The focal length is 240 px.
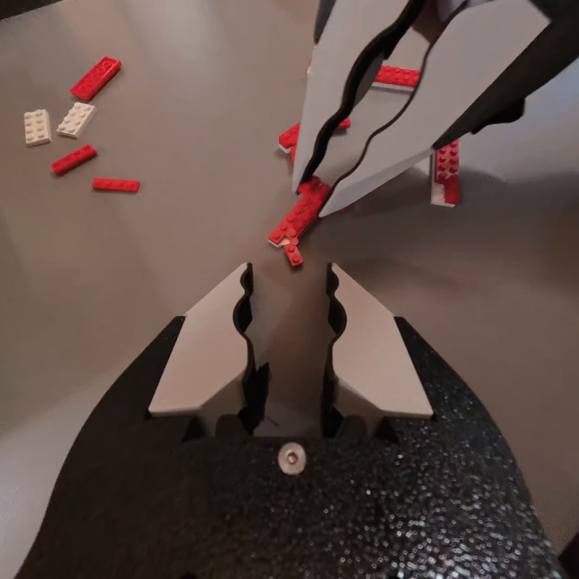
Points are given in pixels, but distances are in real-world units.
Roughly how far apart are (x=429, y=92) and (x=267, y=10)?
266mm

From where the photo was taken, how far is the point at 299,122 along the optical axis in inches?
7.90

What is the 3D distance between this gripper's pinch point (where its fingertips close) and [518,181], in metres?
0.19

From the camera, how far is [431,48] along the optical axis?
87 mm

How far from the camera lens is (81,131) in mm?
194

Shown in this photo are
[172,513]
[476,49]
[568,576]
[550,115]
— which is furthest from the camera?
[550,115]

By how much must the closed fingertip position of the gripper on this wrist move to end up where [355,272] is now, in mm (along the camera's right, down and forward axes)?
(44, 4, 9)

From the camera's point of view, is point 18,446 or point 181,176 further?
point 181,176

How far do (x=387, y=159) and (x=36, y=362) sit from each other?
0.724 feet

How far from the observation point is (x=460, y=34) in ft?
0.27

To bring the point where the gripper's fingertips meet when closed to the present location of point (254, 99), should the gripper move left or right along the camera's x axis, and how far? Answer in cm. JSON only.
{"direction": "left", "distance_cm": 3.0}

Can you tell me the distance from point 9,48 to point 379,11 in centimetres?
34.1

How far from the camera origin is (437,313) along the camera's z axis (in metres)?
0.15

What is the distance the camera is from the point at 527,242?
168 mm

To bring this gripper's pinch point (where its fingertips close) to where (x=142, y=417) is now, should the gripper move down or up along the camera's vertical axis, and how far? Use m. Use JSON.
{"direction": "down", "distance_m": 0.047}

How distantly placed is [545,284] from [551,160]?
109 mm

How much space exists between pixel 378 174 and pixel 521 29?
0.06 meters

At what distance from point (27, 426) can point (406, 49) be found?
0.41m

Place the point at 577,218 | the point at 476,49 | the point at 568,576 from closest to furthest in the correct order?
the point at 476,49, the point at 568,576, the point at 577,218

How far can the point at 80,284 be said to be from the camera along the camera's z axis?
6.19 inches

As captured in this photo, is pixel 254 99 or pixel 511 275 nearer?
pixel 511 275

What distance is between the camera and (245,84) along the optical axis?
21.3 centimetres

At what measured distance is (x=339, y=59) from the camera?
101mm

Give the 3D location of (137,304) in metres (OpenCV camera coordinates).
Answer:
(-0.096, 0.009, 0.154)

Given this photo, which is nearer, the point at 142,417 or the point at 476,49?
the point at 142,417

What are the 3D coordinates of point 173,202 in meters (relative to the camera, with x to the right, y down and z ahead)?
(-0.084, -0.063, 0.176)

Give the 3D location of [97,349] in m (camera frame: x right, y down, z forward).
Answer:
(-0.115, 0.036, 0.145)
